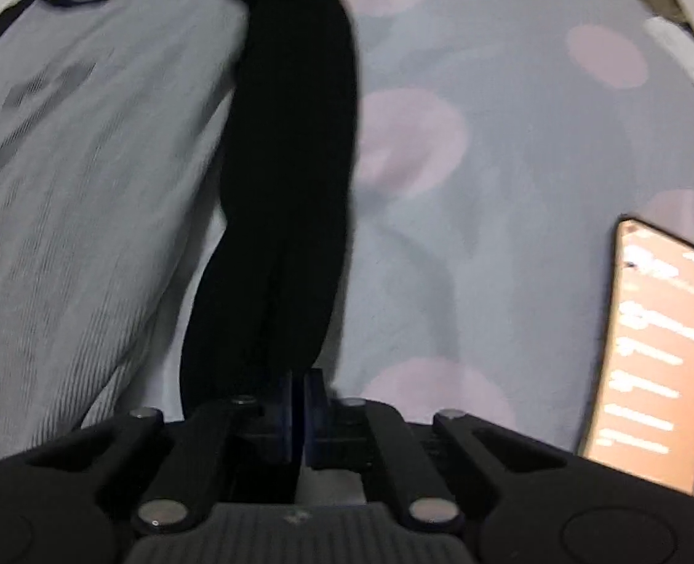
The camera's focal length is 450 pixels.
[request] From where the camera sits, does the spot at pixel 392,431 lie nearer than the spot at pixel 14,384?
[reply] yes
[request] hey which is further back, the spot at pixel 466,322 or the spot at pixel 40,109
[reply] spot at pixel 40,109
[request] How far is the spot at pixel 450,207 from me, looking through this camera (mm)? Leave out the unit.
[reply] 225
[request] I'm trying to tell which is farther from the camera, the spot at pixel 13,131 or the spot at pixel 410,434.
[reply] spot at pixel 13,131
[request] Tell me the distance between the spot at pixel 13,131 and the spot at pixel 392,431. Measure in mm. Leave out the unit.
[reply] 338
